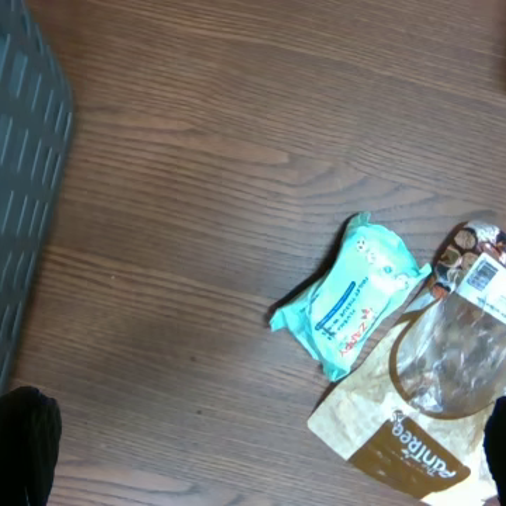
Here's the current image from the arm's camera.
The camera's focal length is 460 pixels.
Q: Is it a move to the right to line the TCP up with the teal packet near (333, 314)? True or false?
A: true
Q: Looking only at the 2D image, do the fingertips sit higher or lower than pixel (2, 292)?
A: lower
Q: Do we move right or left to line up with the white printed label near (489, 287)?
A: right
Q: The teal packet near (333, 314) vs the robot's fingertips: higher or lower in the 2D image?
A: higher
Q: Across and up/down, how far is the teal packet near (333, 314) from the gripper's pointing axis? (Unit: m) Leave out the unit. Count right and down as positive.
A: (0.050, 0.125)
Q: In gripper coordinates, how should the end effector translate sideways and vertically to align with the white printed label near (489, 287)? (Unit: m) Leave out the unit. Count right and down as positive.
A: (0.172, 0.107)
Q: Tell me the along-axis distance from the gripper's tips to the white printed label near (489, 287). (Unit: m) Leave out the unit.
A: 0.236
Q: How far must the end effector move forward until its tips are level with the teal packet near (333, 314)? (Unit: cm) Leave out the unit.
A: 22.6
